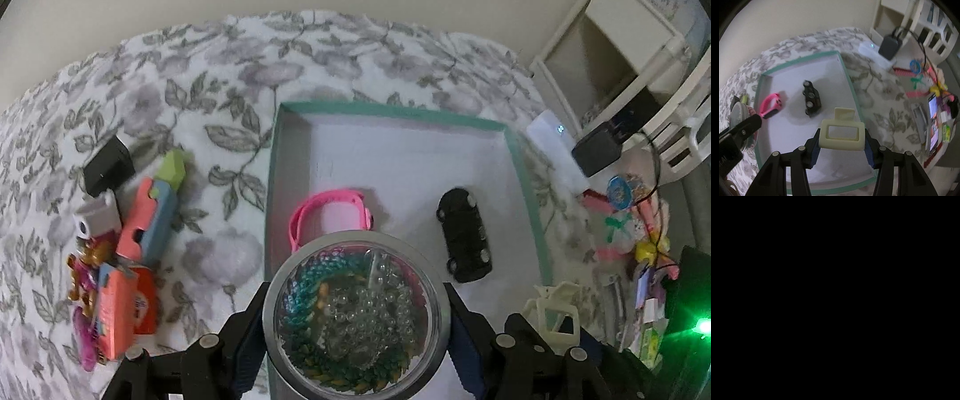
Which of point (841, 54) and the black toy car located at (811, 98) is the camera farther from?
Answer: Point (841, 54).
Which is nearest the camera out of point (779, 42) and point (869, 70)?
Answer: Point (869, 70).
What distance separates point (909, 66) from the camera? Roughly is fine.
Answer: 10 inches.
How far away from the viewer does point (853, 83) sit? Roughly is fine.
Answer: 8 inches.
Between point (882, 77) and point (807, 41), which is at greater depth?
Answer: Point (807, 41).
